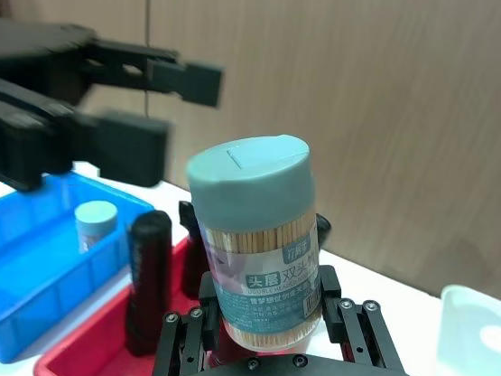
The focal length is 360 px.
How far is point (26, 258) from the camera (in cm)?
47.1
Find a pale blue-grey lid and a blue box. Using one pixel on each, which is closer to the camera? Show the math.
Pale blue-grey lid: at (251, 183), depth ~ 10.6 cm
Blue box: at (32, 273), depth ~ 45.2 cm
Compare the depths: 10.6 < 45.2
Closer: pale blue-grey lid
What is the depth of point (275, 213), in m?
0.111
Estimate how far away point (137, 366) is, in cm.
36.9
